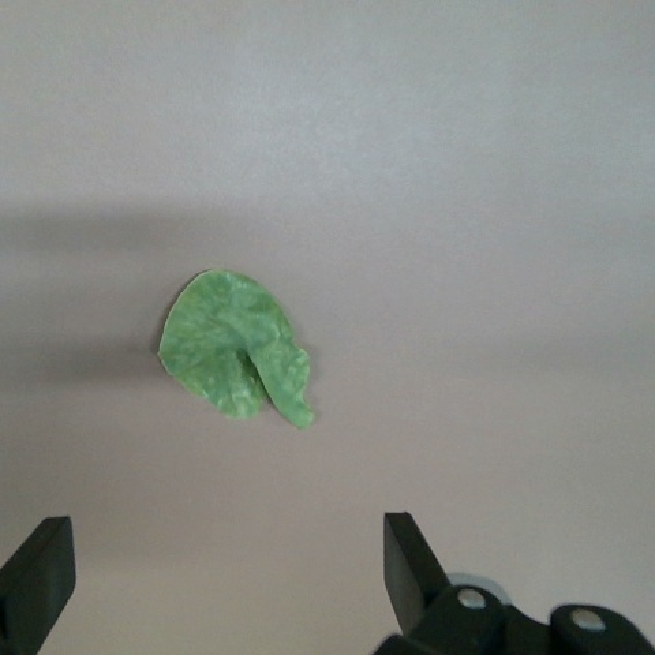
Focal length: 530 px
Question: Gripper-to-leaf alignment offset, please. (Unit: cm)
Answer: left by 1.6 cm; up by 1.9 cm

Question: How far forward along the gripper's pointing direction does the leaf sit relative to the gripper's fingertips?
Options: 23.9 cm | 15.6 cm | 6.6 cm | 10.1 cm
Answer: 23.9 cm

